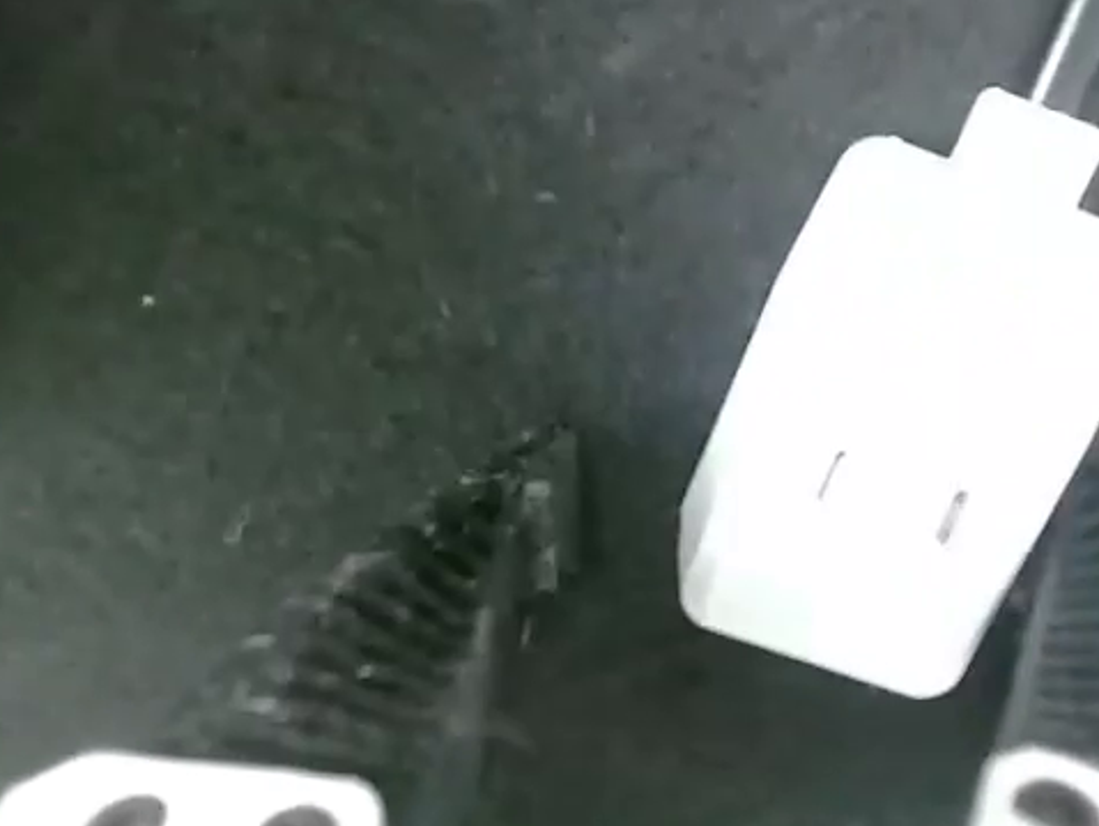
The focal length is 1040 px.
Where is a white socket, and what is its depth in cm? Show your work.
Location: (920, 413)
Edges: (804, 660), (1041, 111)
Size in the image = √((1041 − 804)² + (660 − 111)²) = 598 px
True size ≈ 6.0 cm
Distance from the camera = focal length × true size ÷ size in the image = 1040 × 6.0 ÷ 598 = 10.4 cm
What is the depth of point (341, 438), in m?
0.117
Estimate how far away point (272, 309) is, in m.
0.112
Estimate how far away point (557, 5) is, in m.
0.101
